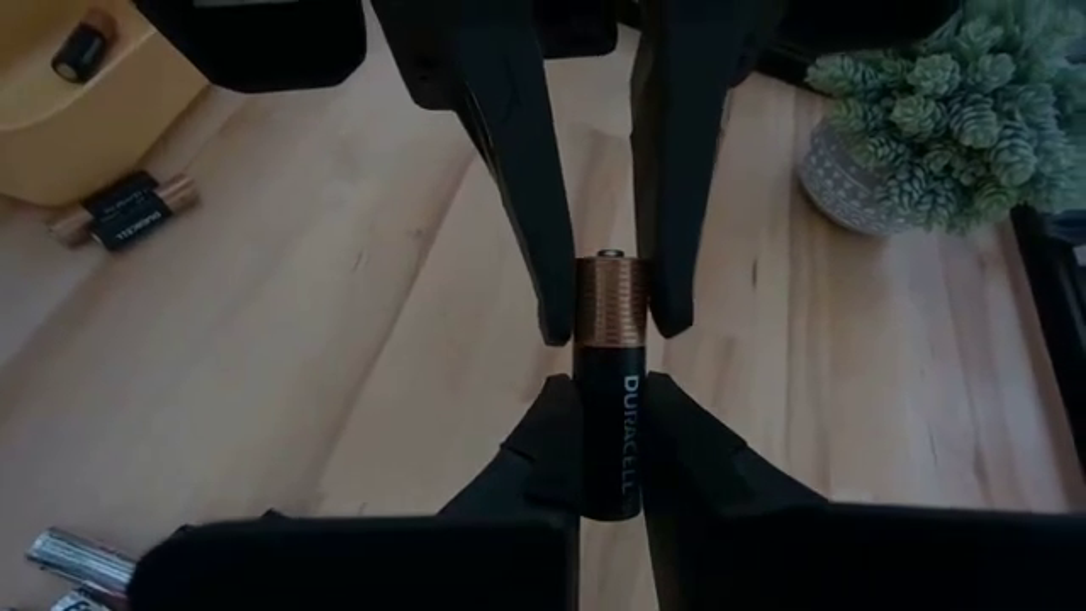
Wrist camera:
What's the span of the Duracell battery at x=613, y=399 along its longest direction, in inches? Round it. 2
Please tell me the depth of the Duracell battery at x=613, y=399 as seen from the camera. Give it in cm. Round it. 10
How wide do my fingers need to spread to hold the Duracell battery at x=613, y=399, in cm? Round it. 1
